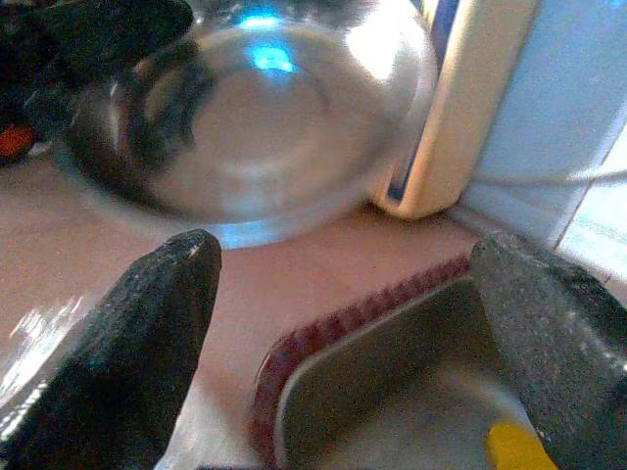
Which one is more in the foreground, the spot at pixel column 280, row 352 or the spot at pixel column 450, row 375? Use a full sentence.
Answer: Of the spot at pixel column 280, row 352 and the spot at pixel column 450, row 375, the one in front from the camera's view is the spot at pixel column 280, row 352.
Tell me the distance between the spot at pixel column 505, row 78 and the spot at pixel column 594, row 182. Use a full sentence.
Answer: In the real scene, the spot at pixel column 505, row 78 and the spot at pixel column 594, row 182 are separated by 0.139 m, point to point.
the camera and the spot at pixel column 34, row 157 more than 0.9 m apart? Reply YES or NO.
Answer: NO.
